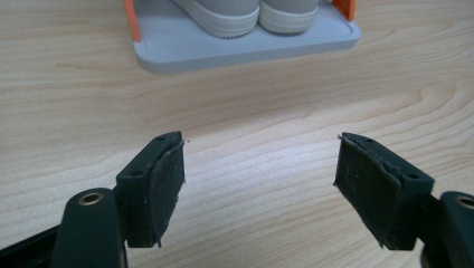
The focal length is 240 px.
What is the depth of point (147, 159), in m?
0.074
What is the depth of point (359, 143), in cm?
8.3
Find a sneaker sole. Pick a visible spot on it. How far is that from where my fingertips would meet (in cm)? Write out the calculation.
Where the fingertips would meet: at (257, 150), depth ≈ 11.4 cm
Sneaker sole: at (282, 22), depth ≈ 23.2 cm
Forward = object depth − fingertip depth = 23.2 − 11.4 = 11.8 cm
Right of the fingertips ≈ 3.4 cm
Down from the fingertips ≈ -11.4 cm
Straight-line distance = √(forward² + right² + down²) = √(11.8² + 3.4² + (-11.4)²) = 16.8 cm
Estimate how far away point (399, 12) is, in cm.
33.8
